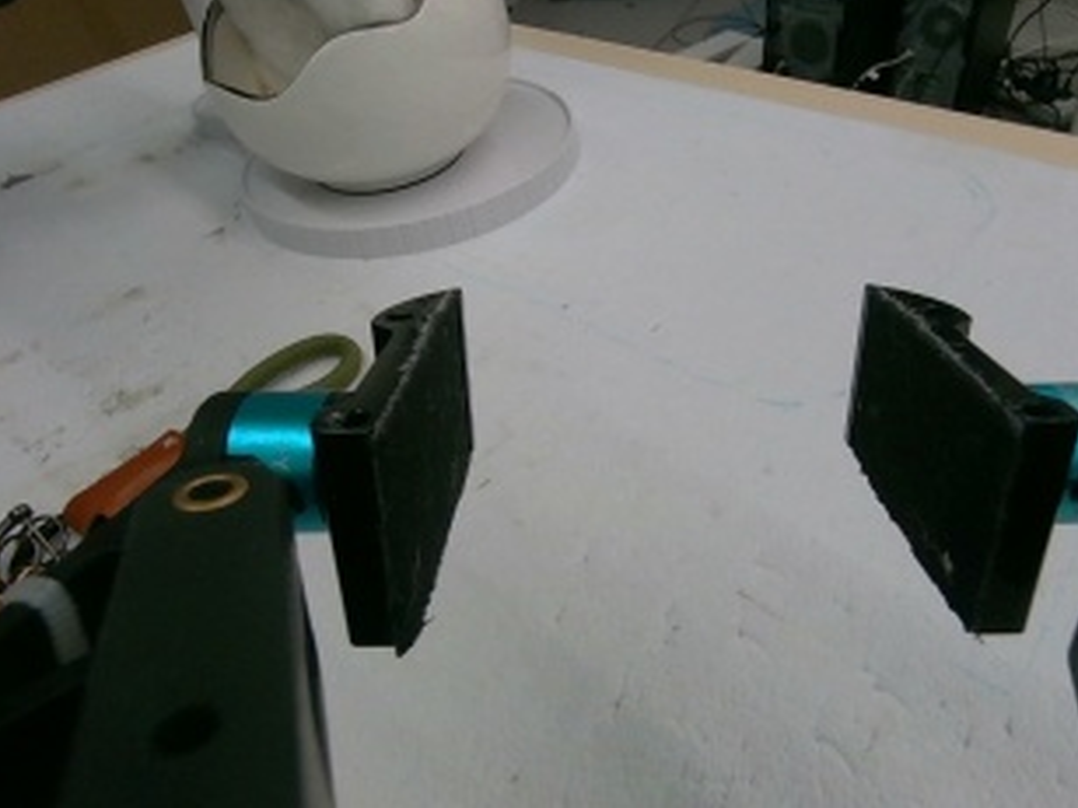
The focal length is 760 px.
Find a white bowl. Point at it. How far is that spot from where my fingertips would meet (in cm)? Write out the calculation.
Where the fingertips would meet: pixel (661, 432), depth ≈ 11.2 cm
White bowl: pixel (383, 110), depth ≈ 30.1 cm
Forward = object depth - fingertip depth = 30.1 - 11.2 = 18.9 cm
Right of the fingertips ≈ -9.5 cm
Down from the fingertips ≈ -11.7 cm
Straight-line distance = sqrt(forward^2 + right^2 + down^2) = sqrt(18.9^2 + (-9.5)^2 + (-11.7)^2) = 24.2 cm
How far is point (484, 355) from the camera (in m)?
0.277
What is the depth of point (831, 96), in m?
0.406
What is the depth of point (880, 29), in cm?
147.6
